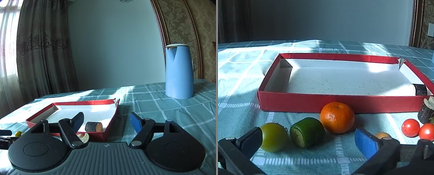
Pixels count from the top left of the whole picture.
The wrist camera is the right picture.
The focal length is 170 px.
Q1. Is the point at <311, 76> further back in the scene than the orange located at <337, 114>?
A1. Yes.

Q2. Is the red tray located at <336, 80> further back in the scene than the point at <342, 128>?
A2. Yes.

Q3. Is the point at <241, 6> further back in the scene than the point at <342, 165>?
A3. Yes.

